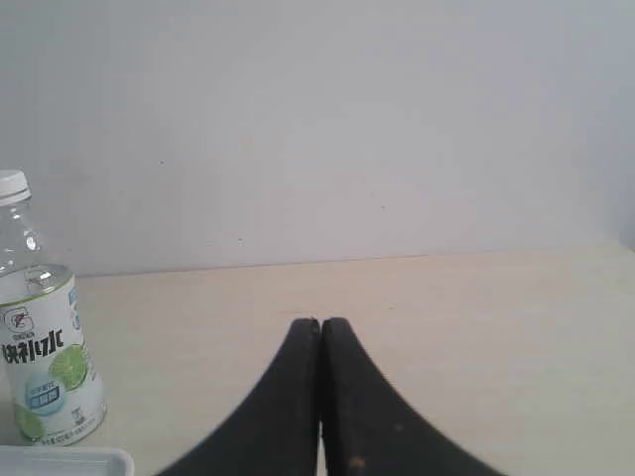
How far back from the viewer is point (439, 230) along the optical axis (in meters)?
0.72

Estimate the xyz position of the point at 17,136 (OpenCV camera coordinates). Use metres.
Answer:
(-0.399, -0.110, 0.660)

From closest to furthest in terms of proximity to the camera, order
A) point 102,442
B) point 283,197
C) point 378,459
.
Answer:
point 378,459, point 102,442, point 283,197

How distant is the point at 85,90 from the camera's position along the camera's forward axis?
0.64 m

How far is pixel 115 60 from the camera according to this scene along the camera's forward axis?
62.3 cm

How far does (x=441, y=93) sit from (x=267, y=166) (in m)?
0.25

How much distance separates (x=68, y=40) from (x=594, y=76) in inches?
26.32

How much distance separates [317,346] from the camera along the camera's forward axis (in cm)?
10.0

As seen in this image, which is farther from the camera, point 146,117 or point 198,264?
point 198,264

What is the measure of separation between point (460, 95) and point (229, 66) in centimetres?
30.3

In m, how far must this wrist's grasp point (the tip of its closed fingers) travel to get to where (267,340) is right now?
0.45

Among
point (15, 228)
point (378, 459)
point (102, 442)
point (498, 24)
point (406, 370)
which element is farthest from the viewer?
point (498, 24)

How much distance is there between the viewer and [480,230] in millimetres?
724

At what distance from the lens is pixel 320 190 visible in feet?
2.28

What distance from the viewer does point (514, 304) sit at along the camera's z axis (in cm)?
59.3

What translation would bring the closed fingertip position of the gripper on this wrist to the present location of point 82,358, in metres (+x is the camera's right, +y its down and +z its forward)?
(-0.206, 0.089, 0.312)

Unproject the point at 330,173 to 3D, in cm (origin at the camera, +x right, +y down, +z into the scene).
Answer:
(2.0, -6.4, 68.6)

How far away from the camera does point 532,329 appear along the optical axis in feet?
1.78

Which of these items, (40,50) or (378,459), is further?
(40,50)

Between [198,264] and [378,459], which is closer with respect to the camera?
[378,459]

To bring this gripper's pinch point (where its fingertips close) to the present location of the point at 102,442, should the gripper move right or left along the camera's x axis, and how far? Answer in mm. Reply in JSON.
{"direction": "left", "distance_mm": 184}

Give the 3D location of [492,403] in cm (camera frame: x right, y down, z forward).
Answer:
(15.7, 16.5, 43.9)

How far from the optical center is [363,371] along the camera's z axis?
0.296 feet

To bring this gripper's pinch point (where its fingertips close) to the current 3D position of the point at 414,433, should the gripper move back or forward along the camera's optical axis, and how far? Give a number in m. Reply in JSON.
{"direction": "back", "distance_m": 0.049}

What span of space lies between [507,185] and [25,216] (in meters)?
0.59

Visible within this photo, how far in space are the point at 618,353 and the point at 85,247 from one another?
0.69 meters

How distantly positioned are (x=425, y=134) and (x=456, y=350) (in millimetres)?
295
